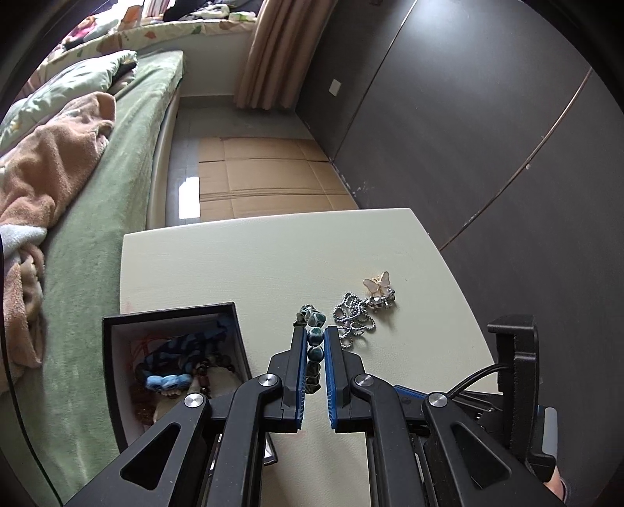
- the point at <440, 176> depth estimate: 665 millimeters.
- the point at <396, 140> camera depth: 794 millimeters.
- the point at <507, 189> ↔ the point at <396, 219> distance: 429 millimeters.
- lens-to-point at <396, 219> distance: 369 millimeters.
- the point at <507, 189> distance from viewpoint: 468 millimeters.
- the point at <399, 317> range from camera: 275 millimeters.
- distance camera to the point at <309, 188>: 1049 millimeters.
